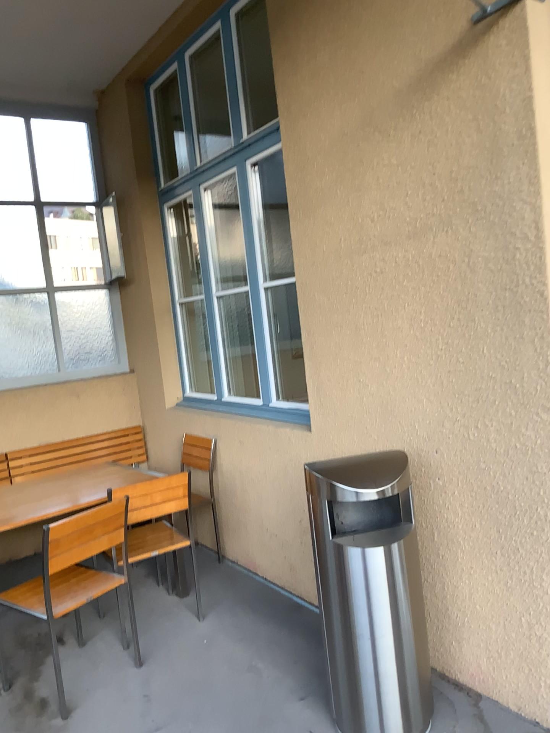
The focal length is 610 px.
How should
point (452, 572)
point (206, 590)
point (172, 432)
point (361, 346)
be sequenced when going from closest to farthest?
point (452, 572)
point (361, 346)
point (206, 590)
point (172, 432)

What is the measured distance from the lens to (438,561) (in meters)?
2.57

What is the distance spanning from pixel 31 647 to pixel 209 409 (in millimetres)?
1749

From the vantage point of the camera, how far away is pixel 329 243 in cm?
289

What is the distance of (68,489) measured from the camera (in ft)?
12.3

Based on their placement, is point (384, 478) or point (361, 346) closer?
point (384, 478)

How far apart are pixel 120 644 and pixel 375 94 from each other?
2925 millimetres

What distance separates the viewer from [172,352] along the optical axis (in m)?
4.71

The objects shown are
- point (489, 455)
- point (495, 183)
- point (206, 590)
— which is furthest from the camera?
point (206, 590)

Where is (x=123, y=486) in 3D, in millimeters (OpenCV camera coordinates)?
(-801, 683, 3240)

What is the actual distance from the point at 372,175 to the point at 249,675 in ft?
7.55

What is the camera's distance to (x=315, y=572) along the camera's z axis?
2.29m

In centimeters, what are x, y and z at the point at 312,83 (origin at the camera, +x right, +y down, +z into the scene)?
(18, -129, 286)

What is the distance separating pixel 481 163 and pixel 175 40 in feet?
9.15

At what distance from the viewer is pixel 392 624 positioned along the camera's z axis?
2.19 m

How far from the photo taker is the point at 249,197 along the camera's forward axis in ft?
12.1

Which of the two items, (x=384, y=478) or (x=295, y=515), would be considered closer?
(x=384, y=478)

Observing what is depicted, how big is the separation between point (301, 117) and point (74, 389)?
2.99 meters

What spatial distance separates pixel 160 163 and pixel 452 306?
122 inches

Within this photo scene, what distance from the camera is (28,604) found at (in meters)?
2.85

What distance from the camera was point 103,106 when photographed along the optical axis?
4949 mm

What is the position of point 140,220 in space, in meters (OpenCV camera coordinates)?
(-1.05, -1.09, 4.80)

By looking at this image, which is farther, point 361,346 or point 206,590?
point 206,590
